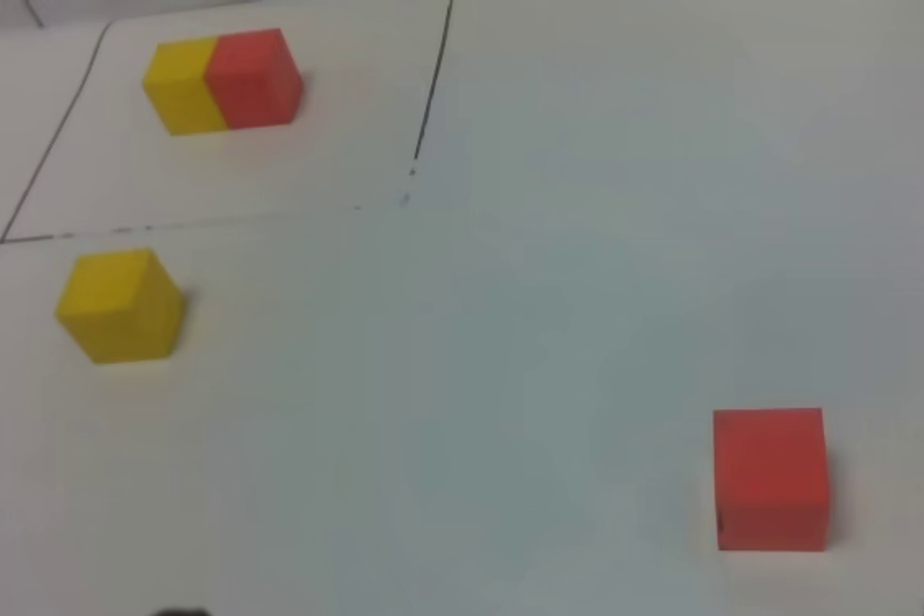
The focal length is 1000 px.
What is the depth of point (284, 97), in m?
0.580
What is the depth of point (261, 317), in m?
0.492
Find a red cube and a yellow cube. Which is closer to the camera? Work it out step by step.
Red cube: pixel (772, 477), depth ≈ 35.3 cm
Yellow cube: pixel (120, 305), depth ≈ 46.0 cm
Depths: 35.3 < 46.0
Closer to the camera: red cube
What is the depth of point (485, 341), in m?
0.460
